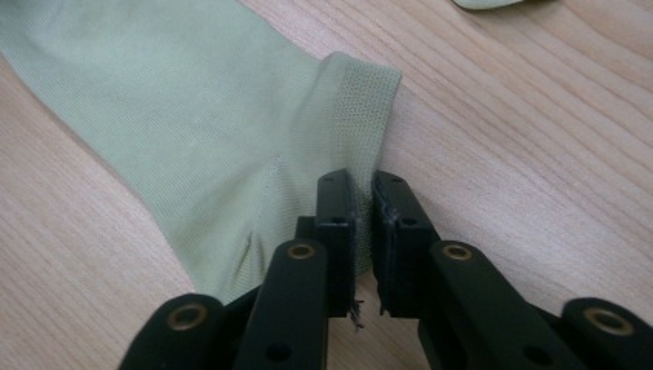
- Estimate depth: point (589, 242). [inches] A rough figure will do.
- 4 inches
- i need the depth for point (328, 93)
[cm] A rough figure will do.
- 10 centimeters
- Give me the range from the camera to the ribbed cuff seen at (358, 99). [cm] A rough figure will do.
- 10 centimeters
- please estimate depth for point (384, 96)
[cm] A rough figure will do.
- 10 centimeters
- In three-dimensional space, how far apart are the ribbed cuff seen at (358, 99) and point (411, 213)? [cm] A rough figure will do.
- 4 centimeters
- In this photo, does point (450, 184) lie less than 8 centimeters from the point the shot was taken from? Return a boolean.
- false
